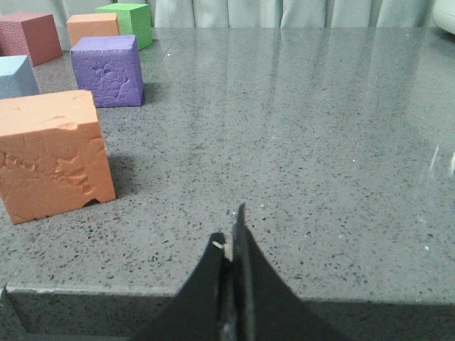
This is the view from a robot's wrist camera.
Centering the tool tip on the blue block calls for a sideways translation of 17.6 centimeters to the left.
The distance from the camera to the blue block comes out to 28.7 centimeters.
